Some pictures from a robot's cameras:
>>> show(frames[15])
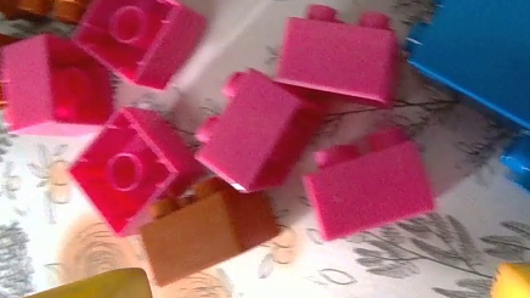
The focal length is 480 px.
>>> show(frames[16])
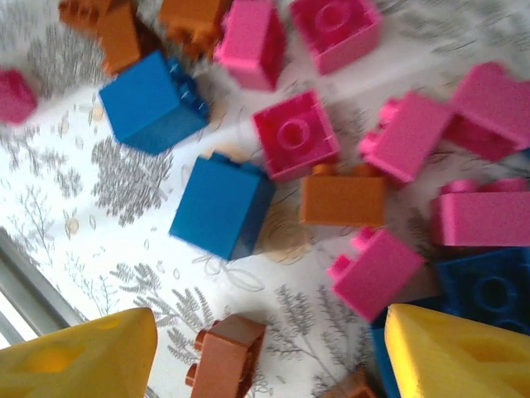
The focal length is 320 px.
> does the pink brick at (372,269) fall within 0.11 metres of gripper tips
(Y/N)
Y
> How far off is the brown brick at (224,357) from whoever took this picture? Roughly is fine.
roughly 0.13 metres
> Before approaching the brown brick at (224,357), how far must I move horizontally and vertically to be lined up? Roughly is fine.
0.02 metres to the left / 0.04 metres down
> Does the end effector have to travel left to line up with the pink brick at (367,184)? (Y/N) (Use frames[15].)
N
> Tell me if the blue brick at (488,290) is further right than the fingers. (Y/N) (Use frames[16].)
Y
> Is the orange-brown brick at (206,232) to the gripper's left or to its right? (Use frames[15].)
left
